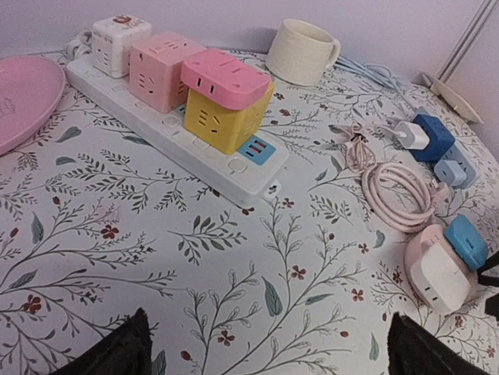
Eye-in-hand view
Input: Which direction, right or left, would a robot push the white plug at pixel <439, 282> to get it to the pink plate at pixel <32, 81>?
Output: left
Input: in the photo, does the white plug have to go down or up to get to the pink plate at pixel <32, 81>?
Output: up
